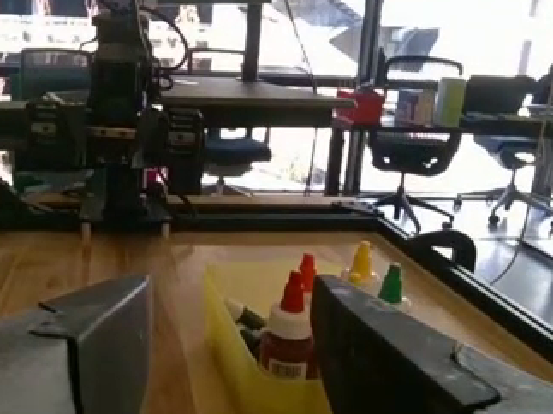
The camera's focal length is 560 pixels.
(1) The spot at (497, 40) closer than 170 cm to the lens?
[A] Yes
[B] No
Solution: B
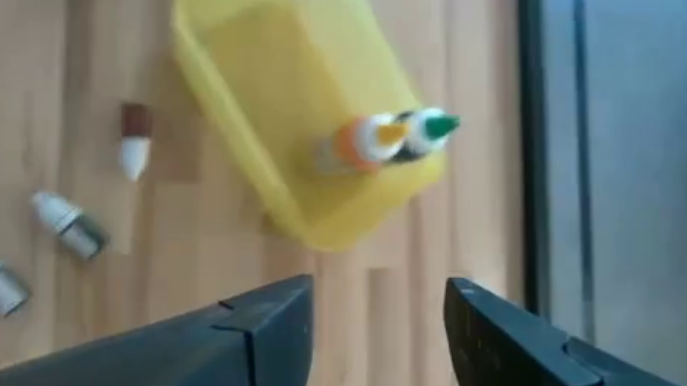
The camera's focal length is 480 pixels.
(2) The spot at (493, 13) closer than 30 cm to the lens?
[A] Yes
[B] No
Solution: B
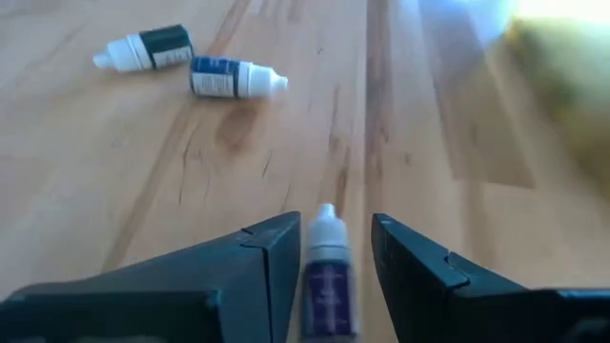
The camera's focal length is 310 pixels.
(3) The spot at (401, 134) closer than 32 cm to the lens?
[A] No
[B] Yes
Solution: B
